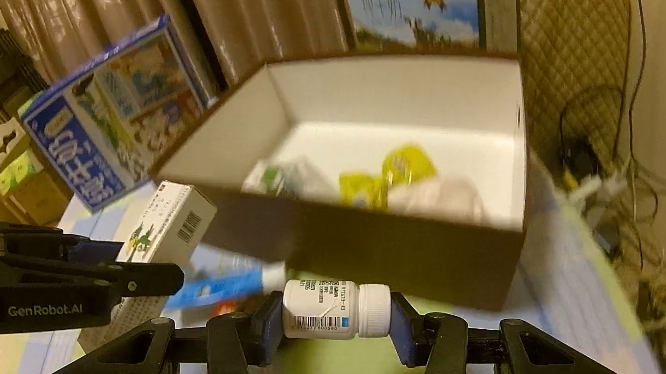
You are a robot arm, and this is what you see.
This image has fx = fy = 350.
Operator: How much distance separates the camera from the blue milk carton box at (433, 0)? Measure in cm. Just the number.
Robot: 41.9
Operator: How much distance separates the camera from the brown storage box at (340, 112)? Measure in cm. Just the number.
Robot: 49.0
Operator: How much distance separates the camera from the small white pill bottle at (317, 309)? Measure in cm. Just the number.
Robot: 12.0
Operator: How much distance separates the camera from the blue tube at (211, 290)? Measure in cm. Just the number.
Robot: 32.7
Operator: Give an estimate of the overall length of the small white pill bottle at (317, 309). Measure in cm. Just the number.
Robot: 3.8
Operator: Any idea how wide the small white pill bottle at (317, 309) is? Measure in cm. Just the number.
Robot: 2.1
